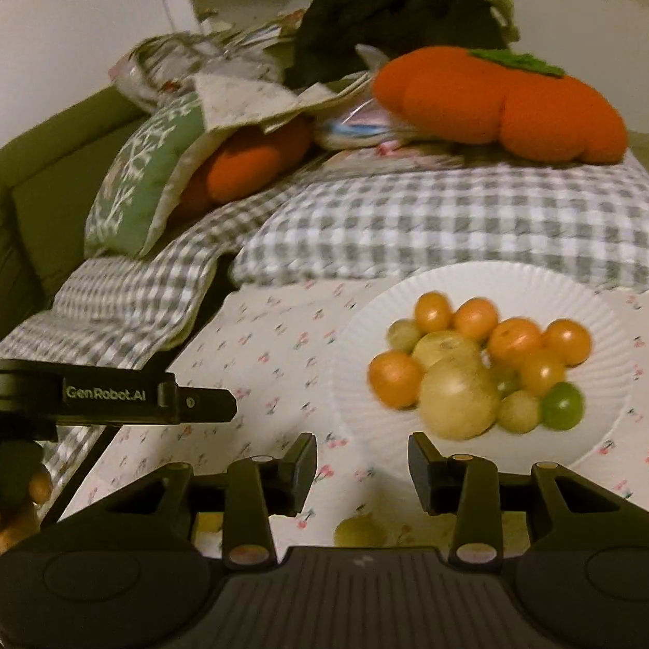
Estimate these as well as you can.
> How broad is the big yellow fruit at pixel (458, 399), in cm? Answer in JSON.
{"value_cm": 4.8}
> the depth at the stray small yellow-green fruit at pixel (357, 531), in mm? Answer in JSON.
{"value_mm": 202}
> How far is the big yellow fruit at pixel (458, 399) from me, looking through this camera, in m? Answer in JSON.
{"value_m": 0.209}
